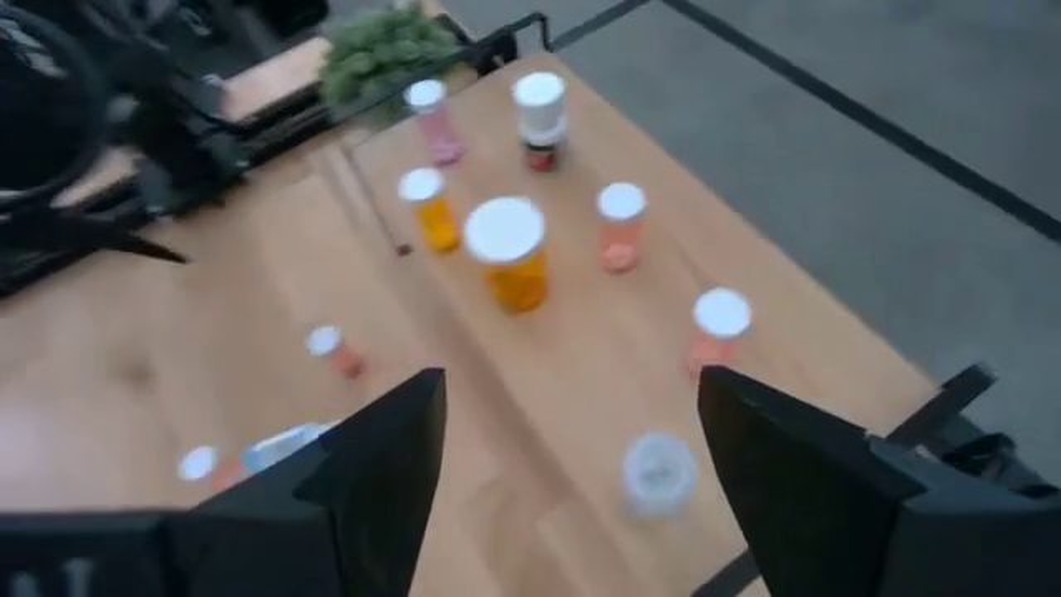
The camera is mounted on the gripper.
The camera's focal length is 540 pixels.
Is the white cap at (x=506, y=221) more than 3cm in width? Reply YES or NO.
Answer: YES
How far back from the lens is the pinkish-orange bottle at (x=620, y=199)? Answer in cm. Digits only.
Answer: 31.0
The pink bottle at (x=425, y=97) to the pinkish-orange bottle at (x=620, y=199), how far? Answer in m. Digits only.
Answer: 0.163
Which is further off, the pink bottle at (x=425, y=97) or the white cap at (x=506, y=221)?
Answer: pink bottle
